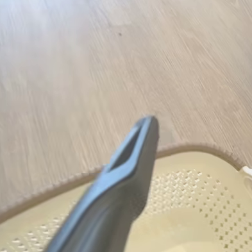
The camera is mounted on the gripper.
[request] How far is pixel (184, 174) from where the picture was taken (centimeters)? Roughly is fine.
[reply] 38 cm.
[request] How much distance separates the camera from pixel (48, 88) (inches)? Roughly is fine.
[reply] The camera is 23 in from pixel (48, 88).
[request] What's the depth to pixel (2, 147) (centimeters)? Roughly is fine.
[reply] It's 54 cm away.
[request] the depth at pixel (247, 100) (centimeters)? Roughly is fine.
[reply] Estimated at 58 cm.
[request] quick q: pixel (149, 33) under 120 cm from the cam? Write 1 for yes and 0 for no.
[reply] 1
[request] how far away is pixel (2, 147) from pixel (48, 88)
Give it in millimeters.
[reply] About 117 mm apart.
